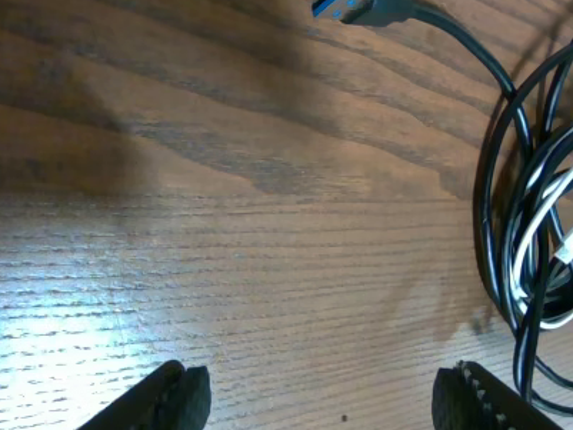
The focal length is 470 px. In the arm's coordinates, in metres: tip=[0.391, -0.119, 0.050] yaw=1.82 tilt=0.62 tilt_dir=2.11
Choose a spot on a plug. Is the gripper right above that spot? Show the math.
Plug: pixel (355, 3)
Where the gripper would land: (209, 289)
Offset right in the image ≈ 0.042 m
Offset up in the image ≈ 0.082 m
Image right, in the arm's axes = (cos(yaw), sin(yaw)) = (cos(1.82), sin(1.82)) = (-0.247, 0.969)
Image up, in the arm's axes = (-sin(yaw), cos(yaw)) = (-0.969, -0.247)
Move = offset right · image right + offset up · image up = 0.042 · (-0.247, 0.969) + 0.082 · (-0.969, -0.247) = (-0.090, 0.020) m
New position = tip + move = (0.391, -0.119) + (-0.090, 0.020) = (0.301, -0.099) m
Length of the move = √((-0.090)² + 0.020²) = 0.092 m
Lined up (within 0.02 m)? 0.092 ≥ 0.02, so no
